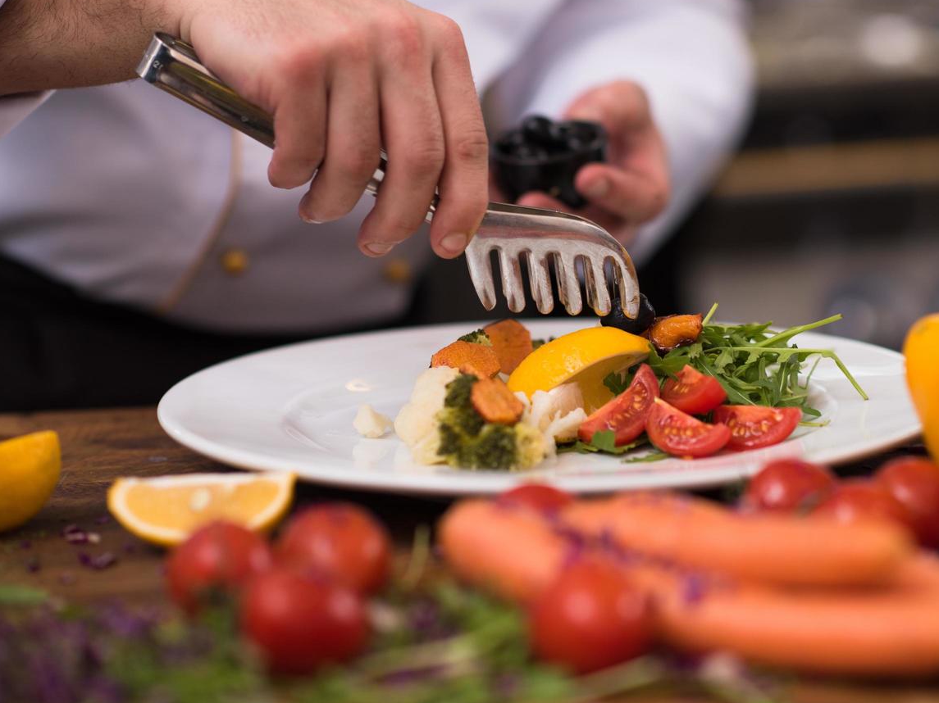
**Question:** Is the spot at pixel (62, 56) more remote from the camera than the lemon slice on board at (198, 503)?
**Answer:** yes

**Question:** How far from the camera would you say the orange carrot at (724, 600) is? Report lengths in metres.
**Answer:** approx. 0.545 metres

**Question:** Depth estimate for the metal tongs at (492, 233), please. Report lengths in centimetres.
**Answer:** approx. 78.4 centimetres

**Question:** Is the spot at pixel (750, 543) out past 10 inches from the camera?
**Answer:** yes

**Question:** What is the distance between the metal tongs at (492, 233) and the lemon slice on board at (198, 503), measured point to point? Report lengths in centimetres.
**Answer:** approx. 18.9 centimetres

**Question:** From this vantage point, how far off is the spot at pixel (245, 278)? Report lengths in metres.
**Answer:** approx. 1.067 metres

